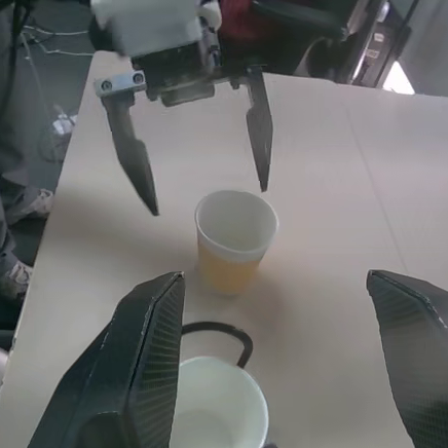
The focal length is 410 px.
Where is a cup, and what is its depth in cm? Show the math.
Position in the image: (235, 221)
Edges: (206, 281), (249, 193)
Size in pixels = sqrt((249 - 206)^2 + (281 - 193)^2) = 98 px
Real size ≈ 9.2 cm
Depth = focal length * real size / size in pixels = 410 * 9.2 / 98 = 38.5 cm
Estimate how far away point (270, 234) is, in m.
0.352
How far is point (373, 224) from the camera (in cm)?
49.3
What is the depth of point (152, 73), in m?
0.234
